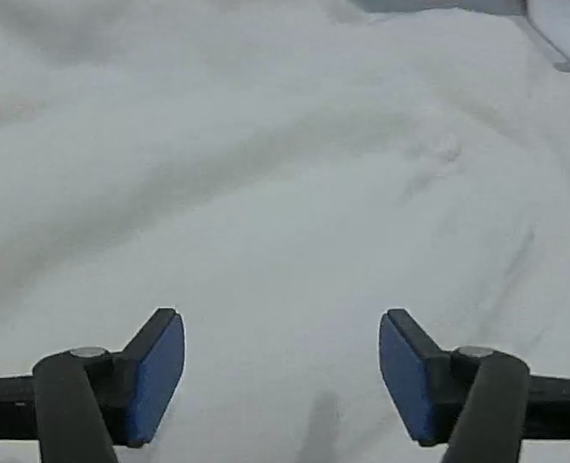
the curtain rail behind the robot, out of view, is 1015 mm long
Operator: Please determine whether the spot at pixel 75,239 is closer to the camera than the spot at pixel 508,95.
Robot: yes
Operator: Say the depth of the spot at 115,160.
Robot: approximately 261 mm
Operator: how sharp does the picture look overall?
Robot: it's fairly soft and a bit blurry, without much fine detail.
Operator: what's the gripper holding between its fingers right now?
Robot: nothing, it's open
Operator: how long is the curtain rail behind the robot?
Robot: the curtain rail is 1015 mm long.
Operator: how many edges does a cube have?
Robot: a cube has 12 edges.
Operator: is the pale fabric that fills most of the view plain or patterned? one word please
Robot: plain
